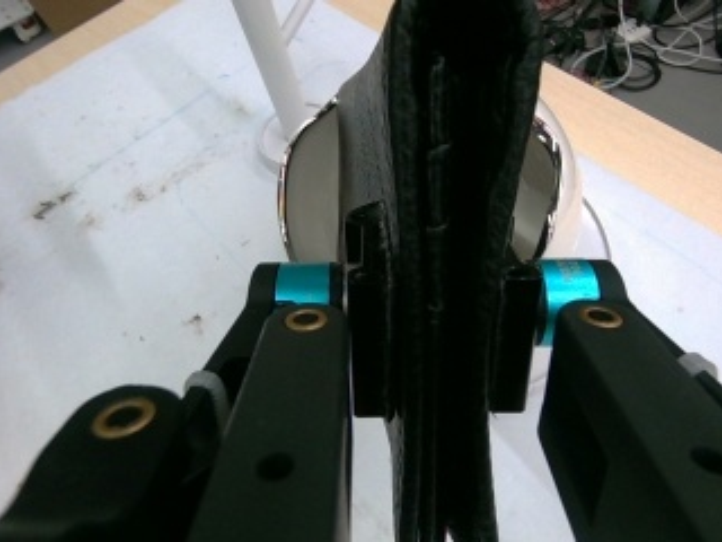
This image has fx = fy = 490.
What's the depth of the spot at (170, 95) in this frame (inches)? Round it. 16
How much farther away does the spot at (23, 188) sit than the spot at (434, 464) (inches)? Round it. 11
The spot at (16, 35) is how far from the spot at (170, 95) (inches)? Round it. 62
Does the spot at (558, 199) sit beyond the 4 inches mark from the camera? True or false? True
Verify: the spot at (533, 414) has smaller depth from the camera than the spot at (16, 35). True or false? True
